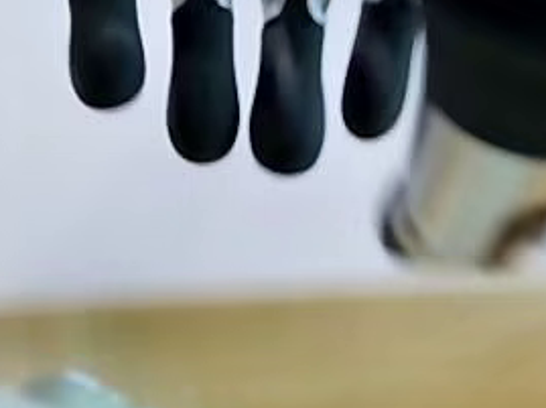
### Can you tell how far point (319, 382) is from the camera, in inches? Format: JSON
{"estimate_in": 6.8}

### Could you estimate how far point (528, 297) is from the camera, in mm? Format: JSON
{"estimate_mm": 188}

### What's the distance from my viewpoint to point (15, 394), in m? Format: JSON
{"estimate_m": 0.135}

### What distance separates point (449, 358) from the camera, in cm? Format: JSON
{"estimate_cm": 17.7}

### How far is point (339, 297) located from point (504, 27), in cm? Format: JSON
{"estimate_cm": 12.5}

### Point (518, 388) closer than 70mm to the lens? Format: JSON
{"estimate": false}

